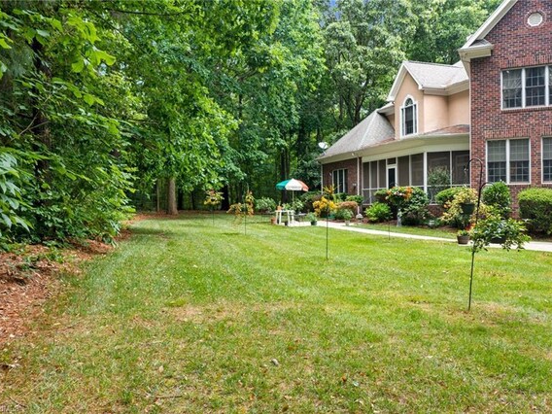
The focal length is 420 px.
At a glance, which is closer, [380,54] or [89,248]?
[89,248]

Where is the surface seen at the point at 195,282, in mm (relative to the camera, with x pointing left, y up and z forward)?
(1140, -1073, 6006)

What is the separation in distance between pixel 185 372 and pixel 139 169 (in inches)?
380

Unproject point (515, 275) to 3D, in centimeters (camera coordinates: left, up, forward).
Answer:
(-390, -112, 671)

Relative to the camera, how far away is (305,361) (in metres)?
3.34

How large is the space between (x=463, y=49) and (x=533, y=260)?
9.34 meters

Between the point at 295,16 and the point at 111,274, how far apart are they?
1705 cm

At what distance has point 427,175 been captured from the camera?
55.5 ft

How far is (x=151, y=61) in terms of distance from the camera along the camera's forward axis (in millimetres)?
8455

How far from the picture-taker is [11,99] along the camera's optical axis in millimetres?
5668

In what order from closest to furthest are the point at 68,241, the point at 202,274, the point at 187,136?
the point at 202,274 → the point at 68,241 → the point at 187,136

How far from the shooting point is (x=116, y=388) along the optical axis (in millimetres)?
2916

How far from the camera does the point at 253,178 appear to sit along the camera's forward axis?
3351 centimetres

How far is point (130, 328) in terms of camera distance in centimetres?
403

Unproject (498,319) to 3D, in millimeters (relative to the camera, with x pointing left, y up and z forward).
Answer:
(-2391, -1208, 4441)

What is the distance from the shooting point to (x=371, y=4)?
25194 mm

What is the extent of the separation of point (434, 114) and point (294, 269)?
13428mm

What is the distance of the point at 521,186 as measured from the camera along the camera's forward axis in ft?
46.5

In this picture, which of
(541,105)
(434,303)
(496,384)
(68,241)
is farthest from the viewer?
(541,105)

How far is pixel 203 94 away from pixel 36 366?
6.92 m

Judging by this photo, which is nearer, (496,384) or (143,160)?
(496,384)

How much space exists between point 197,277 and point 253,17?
3.81 m

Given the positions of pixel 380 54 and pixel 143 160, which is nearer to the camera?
pixel 143 160
